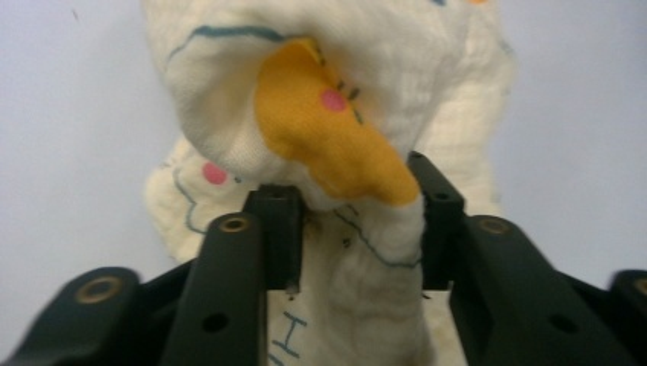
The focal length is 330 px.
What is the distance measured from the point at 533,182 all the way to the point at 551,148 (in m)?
0.019

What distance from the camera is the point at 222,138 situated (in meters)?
0.087

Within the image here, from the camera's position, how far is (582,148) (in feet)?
0.505

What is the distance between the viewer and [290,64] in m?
0.081

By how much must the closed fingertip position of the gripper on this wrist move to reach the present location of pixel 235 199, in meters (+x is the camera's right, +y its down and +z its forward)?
(-0.037, 0.010, 0.015)

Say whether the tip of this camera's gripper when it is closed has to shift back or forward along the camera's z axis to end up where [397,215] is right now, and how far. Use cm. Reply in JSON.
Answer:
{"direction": "back", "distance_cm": 2.9}

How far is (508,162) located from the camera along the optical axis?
0.151 meters

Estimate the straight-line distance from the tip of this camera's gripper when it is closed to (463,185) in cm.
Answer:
5.8

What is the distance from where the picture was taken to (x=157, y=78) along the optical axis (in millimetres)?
151

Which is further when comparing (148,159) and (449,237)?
(148,159)

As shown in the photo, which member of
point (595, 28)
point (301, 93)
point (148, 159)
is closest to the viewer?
point (301, 93)

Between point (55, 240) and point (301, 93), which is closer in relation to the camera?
point (301, 93)

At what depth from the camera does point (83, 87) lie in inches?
5.87

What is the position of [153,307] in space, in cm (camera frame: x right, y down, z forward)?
(-3.4, 2.5, 6.6)

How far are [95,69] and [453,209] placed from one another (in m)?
0.164

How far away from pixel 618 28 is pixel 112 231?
25.8cm

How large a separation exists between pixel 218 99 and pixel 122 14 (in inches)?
4.54

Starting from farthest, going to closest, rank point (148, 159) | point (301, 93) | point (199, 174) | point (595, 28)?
point (595, 28) → point (148, 159) → point (199, 174) → point (301, 93)

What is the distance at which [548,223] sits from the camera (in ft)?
0.483

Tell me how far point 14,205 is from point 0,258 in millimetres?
22

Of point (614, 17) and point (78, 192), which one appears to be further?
point (614, 17)

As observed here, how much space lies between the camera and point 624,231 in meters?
0.148

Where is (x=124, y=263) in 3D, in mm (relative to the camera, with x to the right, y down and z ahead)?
(-83, 33, 137)

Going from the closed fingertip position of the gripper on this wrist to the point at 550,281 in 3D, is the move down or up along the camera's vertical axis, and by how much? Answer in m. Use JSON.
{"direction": "down", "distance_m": 0.022}

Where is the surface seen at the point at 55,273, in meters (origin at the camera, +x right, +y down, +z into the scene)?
(-0.110, 0.037, 0.135)

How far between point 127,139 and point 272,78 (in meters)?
0.099

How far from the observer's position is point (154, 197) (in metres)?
0.129
